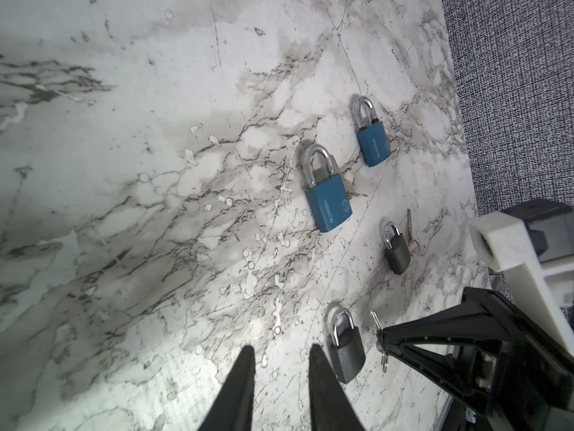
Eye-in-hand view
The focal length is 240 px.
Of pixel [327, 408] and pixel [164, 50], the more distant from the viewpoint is pixel [164, 50].
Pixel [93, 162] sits 109mm from the camera.
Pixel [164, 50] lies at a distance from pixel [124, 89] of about 33mm.
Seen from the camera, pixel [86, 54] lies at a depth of 111mm.
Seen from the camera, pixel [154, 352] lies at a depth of 117mm.
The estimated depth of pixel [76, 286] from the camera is 101mm.
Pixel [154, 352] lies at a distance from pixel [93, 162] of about 90mm.
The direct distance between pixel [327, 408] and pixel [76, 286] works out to 110mm.
